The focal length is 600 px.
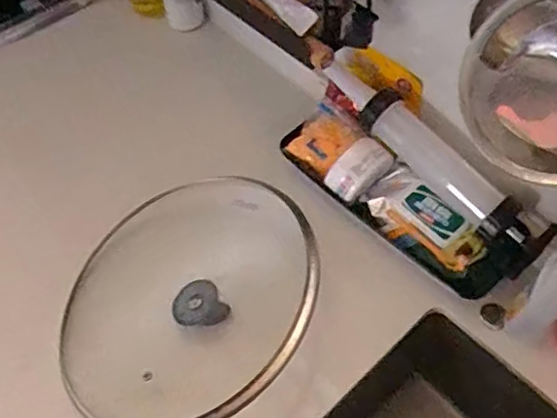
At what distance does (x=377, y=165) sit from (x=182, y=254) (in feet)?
0.901

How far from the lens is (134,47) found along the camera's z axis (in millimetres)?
1096

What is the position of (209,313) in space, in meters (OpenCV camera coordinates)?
(-0.082, 0.127, 0.738)

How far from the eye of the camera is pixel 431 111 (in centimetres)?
78.5

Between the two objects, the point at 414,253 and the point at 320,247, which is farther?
the point at 320,247

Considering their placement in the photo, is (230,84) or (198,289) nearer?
(198,289)

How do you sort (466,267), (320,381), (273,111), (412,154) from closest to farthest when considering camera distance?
1. (466,267)
2. (412,154)
3. (320,381)
4. (273,111)

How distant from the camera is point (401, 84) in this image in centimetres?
79.5

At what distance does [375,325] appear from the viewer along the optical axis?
87.9 centimetres

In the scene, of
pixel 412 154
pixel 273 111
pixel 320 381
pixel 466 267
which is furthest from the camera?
pixel 273 111

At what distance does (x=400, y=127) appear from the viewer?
30.76 inches

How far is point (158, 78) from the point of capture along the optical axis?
45.39 inches

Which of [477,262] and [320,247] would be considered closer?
[477,262]

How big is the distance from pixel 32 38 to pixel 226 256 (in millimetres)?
548

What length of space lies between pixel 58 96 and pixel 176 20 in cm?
28.4

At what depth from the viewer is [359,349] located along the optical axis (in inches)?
34.75

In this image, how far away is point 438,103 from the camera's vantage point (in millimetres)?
772

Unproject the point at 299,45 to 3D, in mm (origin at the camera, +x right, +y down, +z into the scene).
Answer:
(25, -185, 680)

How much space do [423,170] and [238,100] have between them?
1.466 feet

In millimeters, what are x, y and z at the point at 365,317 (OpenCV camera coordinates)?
(130, 163, 883)

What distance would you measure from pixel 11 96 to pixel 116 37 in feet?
0.671

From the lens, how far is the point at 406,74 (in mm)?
782
